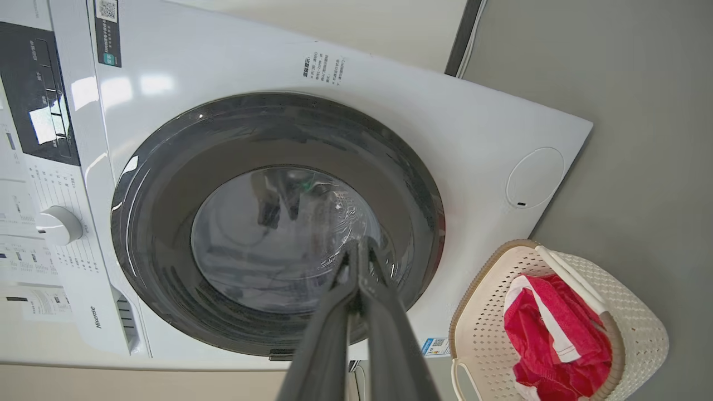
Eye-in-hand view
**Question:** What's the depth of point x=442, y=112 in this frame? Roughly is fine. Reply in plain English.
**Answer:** Point x=442, y=112 has a depth from the camera of 14 inches.

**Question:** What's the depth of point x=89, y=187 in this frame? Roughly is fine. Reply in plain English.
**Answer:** From the lens, point x=89, y=187 is about 14 inches away.

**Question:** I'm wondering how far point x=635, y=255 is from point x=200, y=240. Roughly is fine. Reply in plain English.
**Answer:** From point x=200, y=240 to point x=635, y=255 it is 24 inches.

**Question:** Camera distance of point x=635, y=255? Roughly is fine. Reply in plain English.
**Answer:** Point x=635, y=255 is at a depth of 14 inches.

